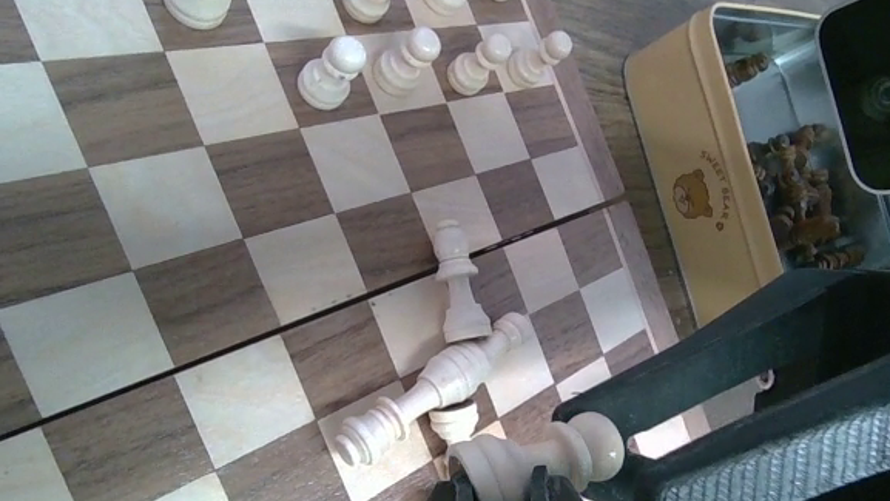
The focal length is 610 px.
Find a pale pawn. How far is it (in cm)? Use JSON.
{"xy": [468, 73], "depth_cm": 23.0}
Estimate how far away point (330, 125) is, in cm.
20.3
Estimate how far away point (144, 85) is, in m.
0.17
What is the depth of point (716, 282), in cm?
32.4
